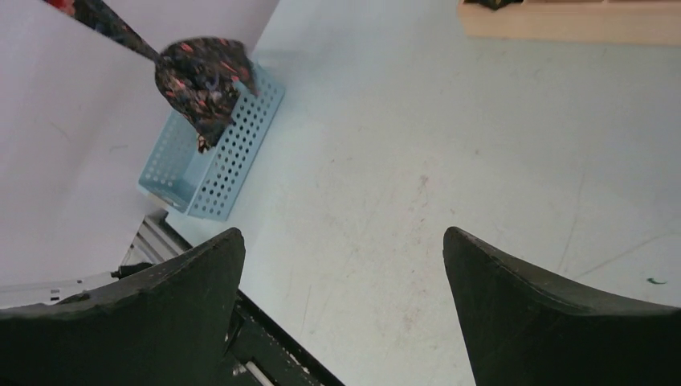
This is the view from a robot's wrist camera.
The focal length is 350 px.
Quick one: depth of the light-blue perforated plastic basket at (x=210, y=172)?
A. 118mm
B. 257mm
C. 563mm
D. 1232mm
C

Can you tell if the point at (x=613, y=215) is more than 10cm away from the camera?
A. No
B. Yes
B

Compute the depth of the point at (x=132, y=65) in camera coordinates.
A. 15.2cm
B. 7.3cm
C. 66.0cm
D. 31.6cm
C

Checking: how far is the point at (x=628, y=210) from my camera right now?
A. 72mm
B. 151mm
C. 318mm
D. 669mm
C

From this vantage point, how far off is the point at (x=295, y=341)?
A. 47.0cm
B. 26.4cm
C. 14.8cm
A

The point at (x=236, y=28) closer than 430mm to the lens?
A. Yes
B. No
B

